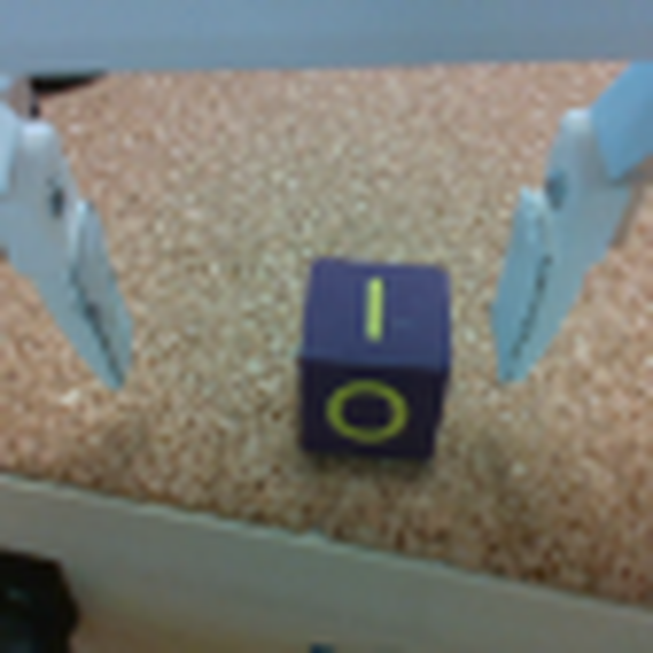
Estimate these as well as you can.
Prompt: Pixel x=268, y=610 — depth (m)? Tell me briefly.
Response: It's 0.230 metres away.

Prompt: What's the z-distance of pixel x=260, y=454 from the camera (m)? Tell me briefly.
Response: Roughly 0.211 metres from the viewpoint.

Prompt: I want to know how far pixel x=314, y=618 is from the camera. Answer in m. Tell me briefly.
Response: It's 0.227 metres away.

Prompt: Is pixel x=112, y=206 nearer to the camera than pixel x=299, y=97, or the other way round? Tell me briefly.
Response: It looks like pixel x=112, y=206 is nearer.

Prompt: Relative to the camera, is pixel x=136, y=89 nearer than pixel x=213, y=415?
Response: No

